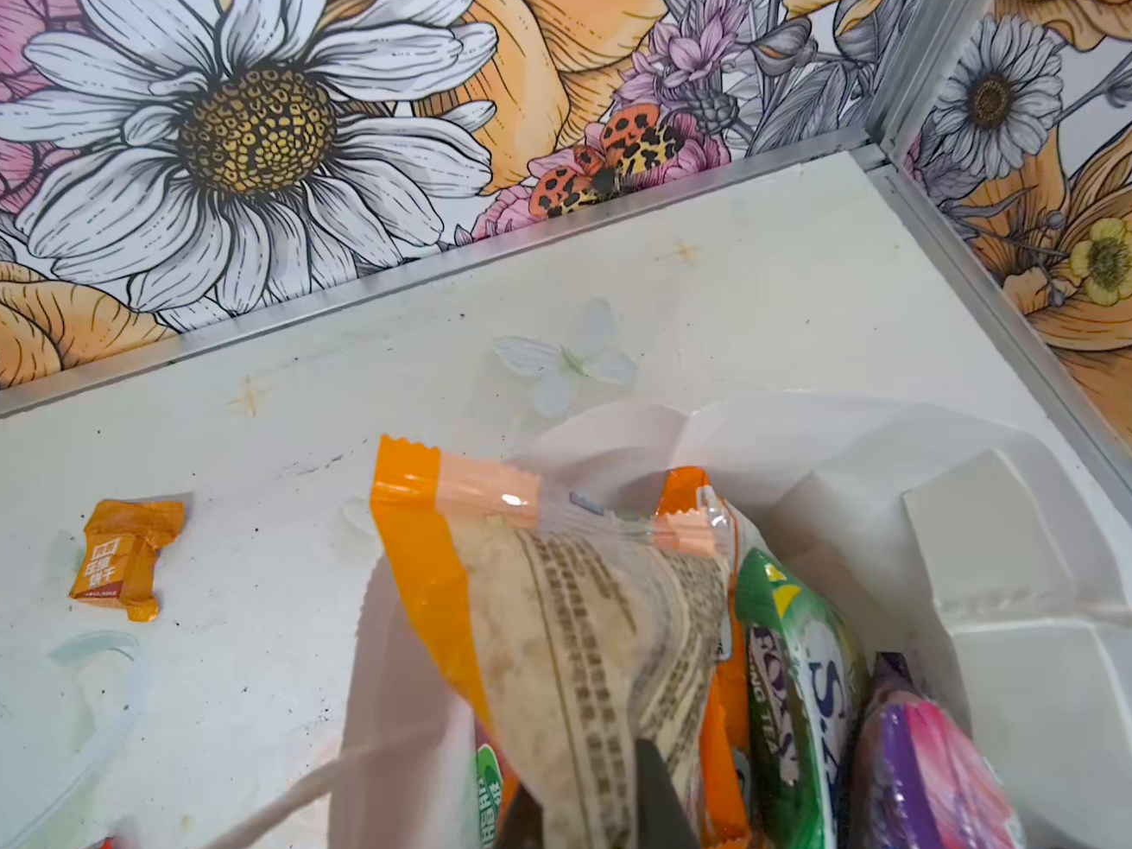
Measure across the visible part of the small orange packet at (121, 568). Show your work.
True size ≈ 7.0 cm
Opposite edges: (110, 607), (140, 503)
Apparent size = √((140 − 110)² + (607 − 503)²) = 108 px
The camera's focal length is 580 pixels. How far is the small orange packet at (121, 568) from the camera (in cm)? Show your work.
Distance = focal length × true size / apparent size = 580 × 7.0 / 108 = 37.6 cm
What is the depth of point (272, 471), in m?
0.43
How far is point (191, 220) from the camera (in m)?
0.42
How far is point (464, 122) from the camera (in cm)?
44.1
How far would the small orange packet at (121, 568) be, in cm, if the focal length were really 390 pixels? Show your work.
Distance = focal length × true size / apparent size = 390 × 7.0 / 108 = 25.3 cm
